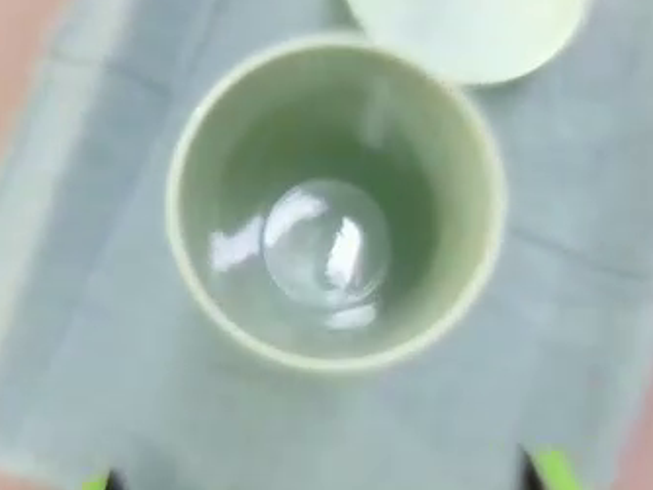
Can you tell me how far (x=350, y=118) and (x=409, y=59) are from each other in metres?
0.059

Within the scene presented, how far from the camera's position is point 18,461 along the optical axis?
0.305 meters

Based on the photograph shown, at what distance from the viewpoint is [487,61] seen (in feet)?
1.022

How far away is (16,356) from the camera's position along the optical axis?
1.029ft

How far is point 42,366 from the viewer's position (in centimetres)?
31.8

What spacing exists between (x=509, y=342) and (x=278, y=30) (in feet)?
0.625

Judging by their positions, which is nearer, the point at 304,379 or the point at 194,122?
the point at 194,122

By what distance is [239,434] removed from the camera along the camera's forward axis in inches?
13.00

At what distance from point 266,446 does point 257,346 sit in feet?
0.561

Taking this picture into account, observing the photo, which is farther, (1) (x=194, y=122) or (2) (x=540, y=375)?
(2) (x=540, y=375)

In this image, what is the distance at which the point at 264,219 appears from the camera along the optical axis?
1.109 ft

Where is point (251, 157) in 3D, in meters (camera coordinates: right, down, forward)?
(-0.025, -0.029, 0.233)

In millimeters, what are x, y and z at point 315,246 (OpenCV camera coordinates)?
(-5, 1, 337)

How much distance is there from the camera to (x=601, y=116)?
0.344 m

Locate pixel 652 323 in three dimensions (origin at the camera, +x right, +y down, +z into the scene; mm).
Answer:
(156, 37, 315)

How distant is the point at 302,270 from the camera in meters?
0.335

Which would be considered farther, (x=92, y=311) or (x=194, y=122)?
(x=92, y=311)

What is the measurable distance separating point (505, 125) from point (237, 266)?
148mm

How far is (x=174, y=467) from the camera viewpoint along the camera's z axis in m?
0.324

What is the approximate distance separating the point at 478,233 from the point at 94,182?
0.202 metres

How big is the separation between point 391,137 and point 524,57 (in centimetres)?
9.4
